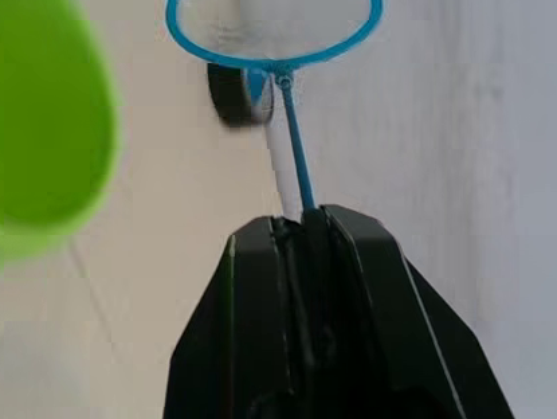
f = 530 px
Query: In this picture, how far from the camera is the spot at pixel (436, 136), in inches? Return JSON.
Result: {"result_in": 25}
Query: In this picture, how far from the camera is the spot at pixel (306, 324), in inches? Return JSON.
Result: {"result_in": 3}
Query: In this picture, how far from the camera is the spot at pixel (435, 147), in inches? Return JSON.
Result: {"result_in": 25}
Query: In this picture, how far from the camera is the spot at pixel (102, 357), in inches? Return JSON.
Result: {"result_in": 13}
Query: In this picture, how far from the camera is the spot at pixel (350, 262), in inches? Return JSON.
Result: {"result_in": 3}
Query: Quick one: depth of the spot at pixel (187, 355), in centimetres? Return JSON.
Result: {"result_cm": 6}
